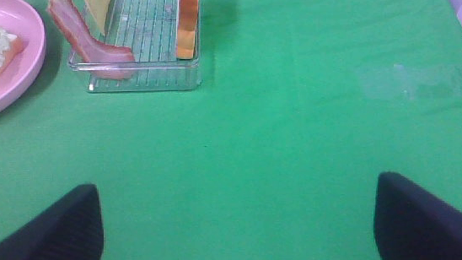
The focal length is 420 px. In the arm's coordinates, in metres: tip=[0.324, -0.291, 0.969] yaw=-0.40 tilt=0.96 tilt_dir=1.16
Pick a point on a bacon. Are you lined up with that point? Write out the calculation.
Bacon: at (61, 9)
Going straight down, the gripper lands: below the image
Gap right in the image ≈ -0.154 m
Gap up in the image ≈ 0.259 m
Image right, in the arm's axes = (cos(yaw), sin(yaw)) = (cos(-0.40), sin(-0.40)) = (0.921, -0.389)
Image up, in the arm's axes = (-sin(yaw), cos(yaw)) = (0.389, 0.921)
Move = gap right · image right + gap up · image up = -0.154 · (0.921, -0.389) + 0.259 · (0.389, 0.921) = (-0.041, 0.298) m
Target = tip + move = (0.324, -0.291) + (-0.041, 0.298) = (0.283, 0.007) m
Distance to move = √((-0.041)² + 0.298²) = 0.301 m
Lined up (within 0.02 m)? 0.301 ≥ 0.02, so no
